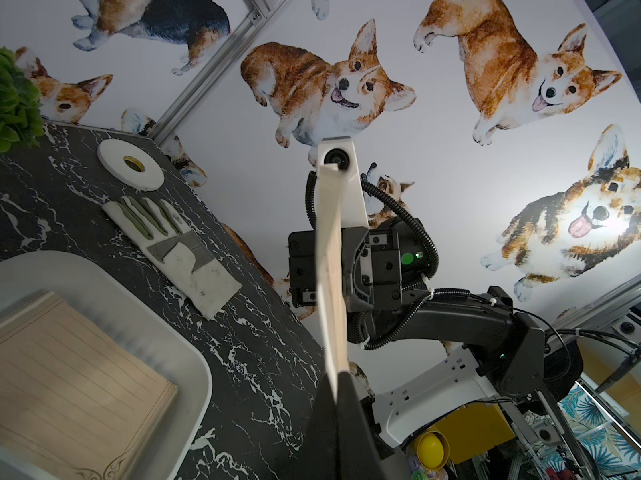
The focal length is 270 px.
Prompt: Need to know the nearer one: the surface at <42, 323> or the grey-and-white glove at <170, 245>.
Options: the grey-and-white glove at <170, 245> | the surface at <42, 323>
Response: the surface at <42, 323>

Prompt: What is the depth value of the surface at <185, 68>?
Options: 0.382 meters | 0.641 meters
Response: 0.641 meters

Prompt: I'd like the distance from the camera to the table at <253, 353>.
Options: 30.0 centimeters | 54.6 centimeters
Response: 54.6 centimeters

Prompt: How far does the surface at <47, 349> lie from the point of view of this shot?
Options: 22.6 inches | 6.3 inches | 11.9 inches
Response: 11.9 inches

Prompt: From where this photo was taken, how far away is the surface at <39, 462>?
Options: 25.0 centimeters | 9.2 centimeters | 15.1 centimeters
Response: 25.0 centimeters

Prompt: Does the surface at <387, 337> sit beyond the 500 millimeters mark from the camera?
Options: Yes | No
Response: No

